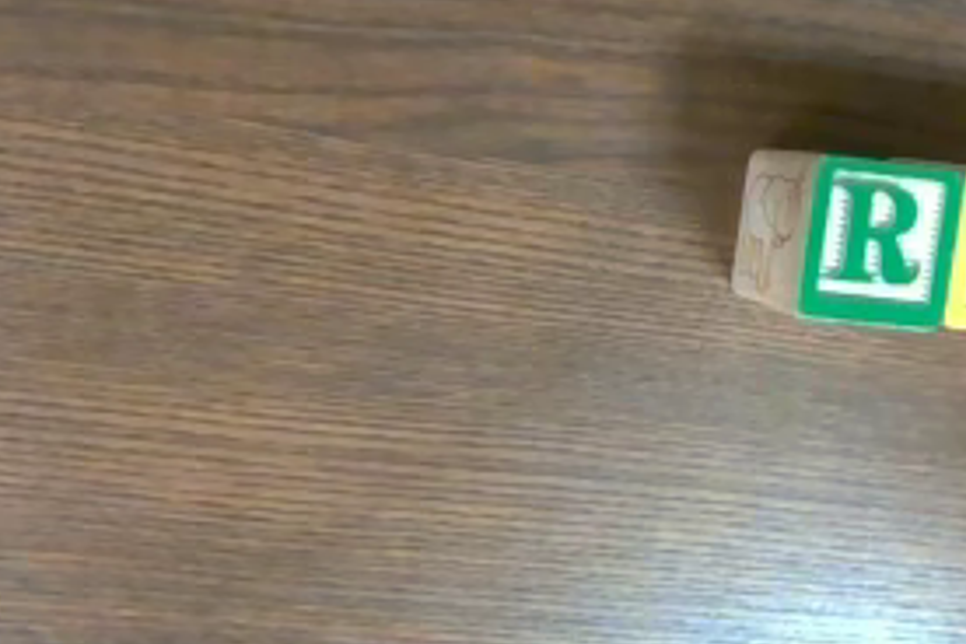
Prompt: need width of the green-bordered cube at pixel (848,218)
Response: about 3.9 cm

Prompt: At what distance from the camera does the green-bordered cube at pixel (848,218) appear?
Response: about 20.5 cm

